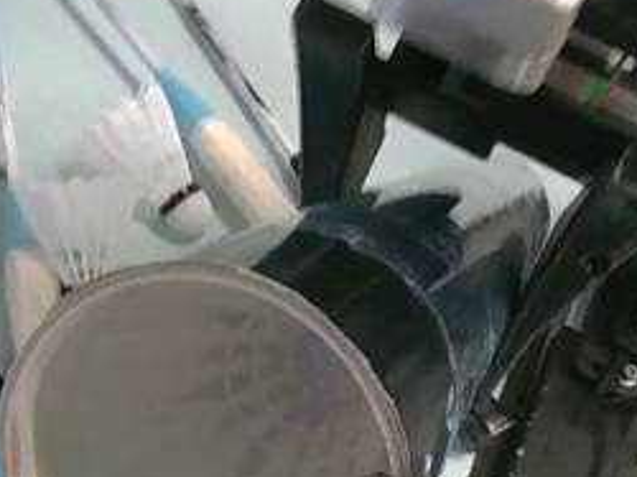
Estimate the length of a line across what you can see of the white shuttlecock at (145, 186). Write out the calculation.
Real size ≈ 7.3 cm
Edge pixels: (112, 108), (165, 232)
Size in the image = sqrt((165 - 112)^2 + (232 - 108)^2) = 135 px
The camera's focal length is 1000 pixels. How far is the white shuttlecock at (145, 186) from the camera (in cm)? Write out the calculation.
Distance = focal length * real size / size in the image = 1000 * 7.3 / 135 = 54.1 cm
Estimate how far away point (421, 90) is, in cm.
30.8
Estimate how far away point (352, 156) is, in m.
0.303
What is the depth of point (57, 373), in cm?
15.8
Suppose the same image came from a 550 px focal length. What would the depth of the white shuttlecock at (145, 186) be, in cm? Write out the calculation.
Distance = focal length * real size / size in the image = 550 * 7.3 / 135 = 29.7 cm
